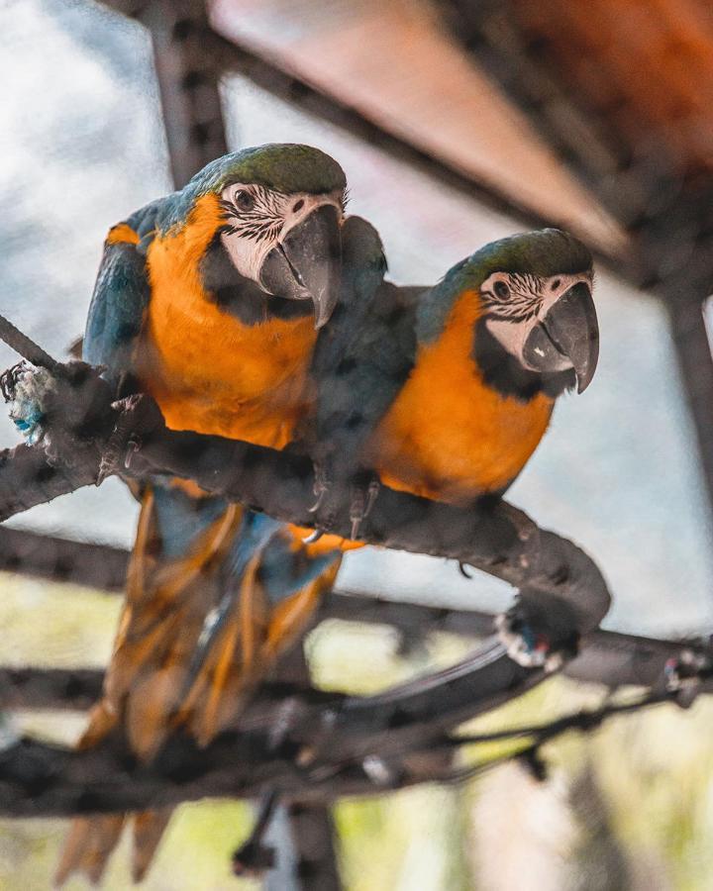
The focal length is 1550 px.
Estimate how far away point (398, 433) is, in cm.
144.0
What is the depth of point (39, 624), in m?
1.541
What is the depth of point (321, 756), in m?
1.415
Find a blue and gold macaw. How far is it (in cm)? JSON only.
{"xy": [235, 378], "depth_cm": 136.1}
